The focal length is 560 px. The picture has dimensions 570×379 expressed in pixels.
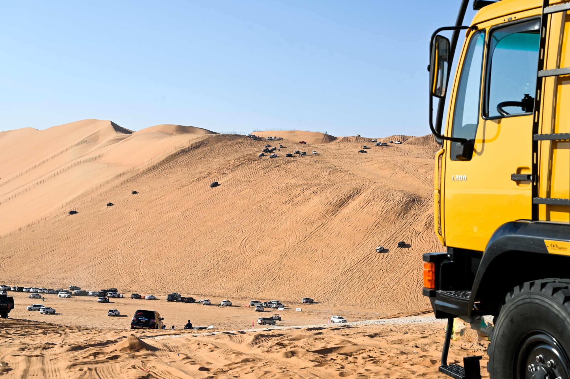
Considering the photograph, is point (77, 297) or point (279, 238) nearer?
point (77, 297)

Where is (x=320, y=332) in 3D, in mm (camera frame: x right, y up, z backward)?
(874, -3524, -13860)

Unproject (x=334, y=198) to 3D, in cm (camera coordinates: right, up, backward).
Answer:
(557, -103, -6281)

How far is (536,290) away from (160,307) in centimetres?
3459

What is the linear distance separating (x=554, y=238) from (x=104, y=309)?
3383 cm

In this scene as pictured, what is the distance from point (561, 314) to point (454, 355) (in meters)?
6.61

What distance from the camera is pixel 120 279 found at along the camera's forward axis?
5125 centimetres

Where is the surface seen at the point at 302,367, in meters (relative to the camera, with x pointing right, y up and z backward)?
(0.30, -3.10, -9.81)

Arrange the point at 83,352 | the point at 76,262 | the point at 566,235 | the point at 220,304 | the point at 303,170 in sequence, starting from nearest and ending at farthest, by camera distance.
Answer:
the point at 566,235 < the point at 83,352 < the point at 220,304 < the point at 76,262 < the point at 303,170

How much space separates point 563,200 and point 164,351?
8.96 m

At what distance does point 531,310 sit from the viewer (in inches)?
188

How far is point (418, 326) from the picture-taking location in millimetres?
16188

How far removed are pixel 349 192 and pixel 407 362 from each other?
54537 millimetres

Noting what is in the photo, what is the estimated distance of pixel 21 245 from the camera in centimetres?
6506

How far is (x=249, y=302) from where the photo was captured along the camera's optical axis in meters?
41.9

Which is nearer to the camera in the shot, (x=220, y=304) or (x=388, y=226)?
(x=220, y=304)

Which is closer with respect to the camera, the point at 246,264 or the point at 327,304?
the point at 327,304

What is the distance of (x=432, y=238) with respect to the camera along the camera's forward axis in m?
51.5

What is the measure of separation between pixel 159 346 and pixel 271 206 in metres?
51.9

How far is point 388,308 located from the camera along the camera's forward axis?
39939 millimetres

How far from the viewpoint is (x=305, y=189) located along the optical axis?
6756 cm

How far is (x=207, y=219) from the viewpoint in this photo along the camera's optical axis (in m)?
63.5

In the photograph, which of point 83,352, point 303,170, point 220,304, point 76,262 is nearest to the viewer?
point 83,352
